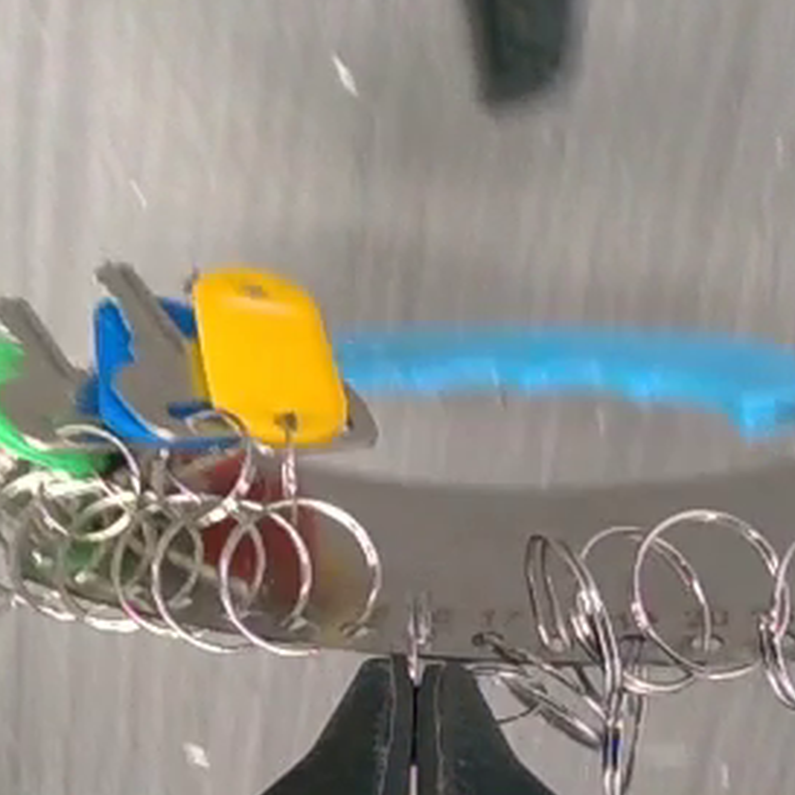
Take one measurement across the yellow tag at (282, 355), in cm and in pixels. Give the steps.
Physical size ≈ 2.2 cm
Opposite edges: (201, 366), (331, 349)
Size in the image = √((331 - 201)² + (366 - 349)²) = 131 px
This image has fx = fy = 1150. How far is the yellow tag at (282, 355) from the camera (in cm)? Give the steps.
Distance = focal length × physical size / size in the image = 1150 × 2.2 / 131 = 19.3 cm
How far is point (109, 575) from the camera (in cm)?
16.4
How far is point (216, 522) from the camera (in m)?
0.166
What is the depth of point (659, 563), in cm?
15.9
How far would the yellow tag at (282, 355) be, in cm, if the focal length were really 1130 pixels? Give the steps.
Distance = focal length × physical size / size in the image = 1130 × 2.2 / 131 = 19.0 cm
